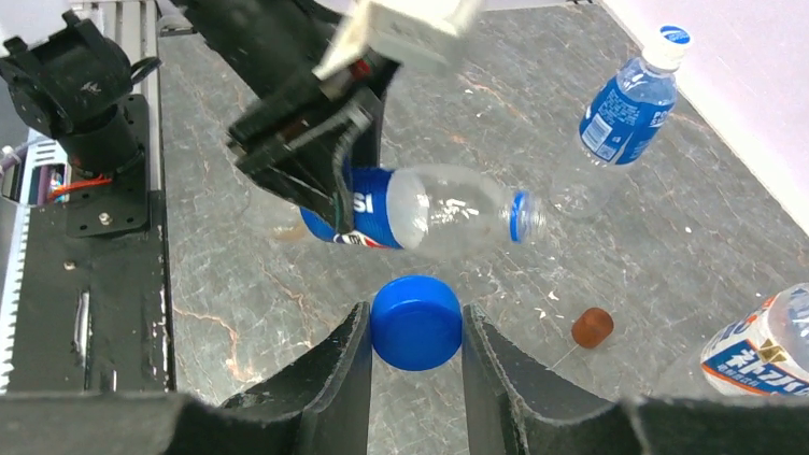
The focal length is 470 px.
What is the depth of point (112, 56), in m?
0.39
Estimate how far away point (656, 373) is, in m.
0.43
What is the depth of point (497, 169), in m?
0.55
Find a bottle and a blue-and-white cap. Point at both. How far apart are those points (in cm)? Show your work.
Bottle: at (626, 112), depth ≈ 39.5 cm
Blue-and-white cap: at (665, 51), depth ≈ 35.8 cm
Gap in the image plane ≈ 3.9 cm
Depth gap = 39.5 - 35.8 = 3.7 cm
Total distance = √(gap in the image plane² + depth gap²) = √(3.9² + 3.7²) = 5.4 cm
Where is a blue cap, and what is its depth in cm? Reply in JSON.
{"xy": [417, 322], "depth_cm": 12.3}
